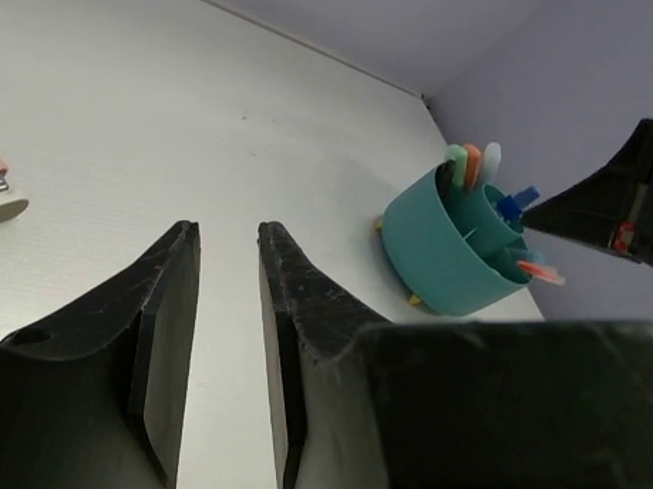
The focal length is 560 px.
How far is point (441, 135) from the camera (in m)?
0.925
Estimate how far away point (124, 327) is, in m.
0.077
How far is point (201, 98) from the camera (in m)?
0.564
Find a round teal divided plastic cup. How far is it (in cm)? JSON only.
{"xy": [458, 279], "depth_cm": 52.8}
